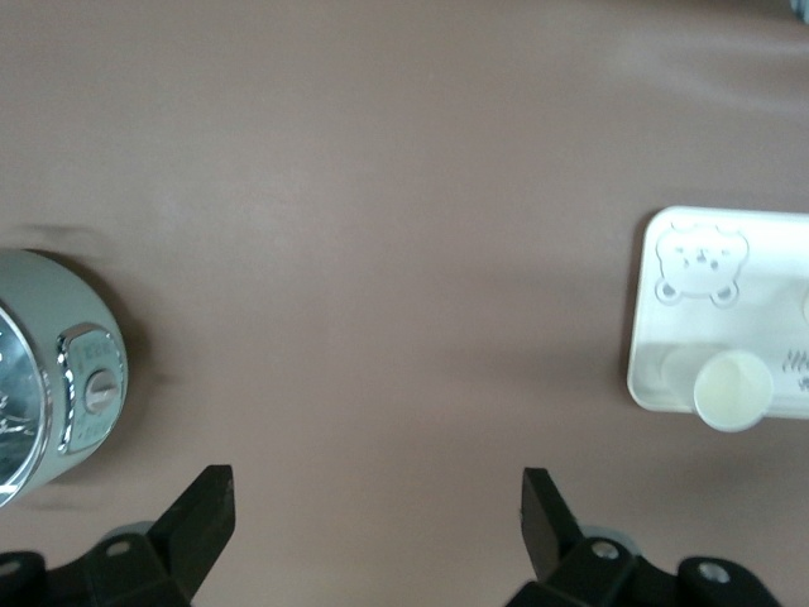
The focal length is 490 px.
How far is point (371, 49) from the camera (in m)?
0.502
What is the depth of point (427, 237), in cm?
52.7
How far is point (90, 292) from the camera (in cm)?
49.9
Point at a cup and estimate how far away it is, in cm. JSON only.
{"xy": [733, 390], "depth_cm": 46.3}
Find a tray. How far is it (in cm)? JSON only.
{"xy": [684, 323], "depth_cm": 53.9}
